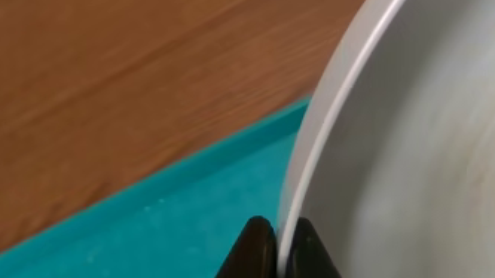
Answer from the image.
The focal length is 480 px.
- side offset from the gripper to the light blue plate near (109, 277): 5.0 in left.
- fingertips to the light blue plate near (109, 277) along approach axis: 7.3 in.
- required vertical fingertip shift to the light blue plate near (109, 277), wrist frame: 8.9 in down.
